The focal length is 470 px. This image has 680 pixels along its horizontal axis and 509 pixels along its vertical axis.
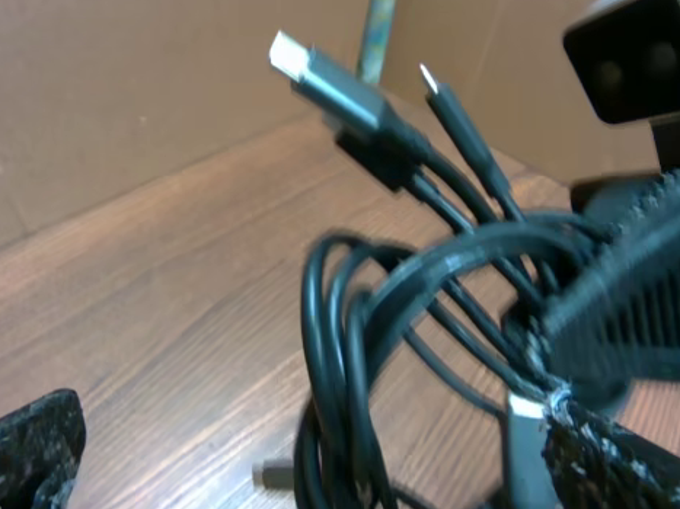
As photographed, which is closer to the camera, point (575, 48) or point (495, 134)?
point (575, 48)

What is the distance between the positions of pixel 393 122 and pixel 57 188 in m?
0.642

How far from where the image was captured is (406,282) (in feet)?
0.371

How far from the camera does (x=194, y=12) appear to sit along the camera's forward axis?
24.76 inches

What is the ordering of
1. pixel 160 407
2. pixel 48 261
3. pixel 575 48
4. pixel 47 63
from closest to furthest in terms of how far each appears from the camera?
pixel 575 48 → pixel 160 407 → pixel 47 63 → pixel 48 261

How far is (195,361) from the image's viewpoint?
53.2 cm

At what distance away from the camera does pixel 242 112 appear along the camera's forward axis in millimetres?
793

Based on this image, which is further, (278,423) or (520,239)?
(278,423)

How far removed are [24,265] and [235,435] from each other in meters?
0.360

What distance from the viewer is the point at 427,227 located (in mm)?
736

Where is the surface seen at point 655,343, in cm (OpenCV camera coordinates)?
(9.1, 2.6, 13.8)

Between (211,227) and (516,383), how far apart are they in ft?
1.954

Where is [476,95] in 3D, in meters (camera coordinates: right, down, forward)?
(0.254, -0.296, 0.885)

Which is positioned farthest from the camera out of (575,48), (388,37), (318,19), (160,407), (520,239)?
(388,37)

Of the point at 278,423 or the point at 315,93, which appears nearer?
the point at 315,93

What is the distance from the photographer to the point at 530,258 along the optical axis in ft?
0.438

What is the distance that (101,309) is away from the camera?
561mm

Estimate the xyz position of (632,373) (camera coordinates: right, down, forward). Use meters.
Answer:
(0.082, 0.033, 0.135)

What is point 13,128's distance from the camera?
537 mm

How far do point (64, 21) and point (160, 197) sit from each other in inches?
10.30

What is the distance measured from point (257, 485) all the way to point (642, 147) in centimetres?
72.4

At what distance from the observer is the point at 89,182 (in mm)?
649

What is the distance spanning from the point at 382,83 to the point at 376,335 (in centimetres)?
99.6
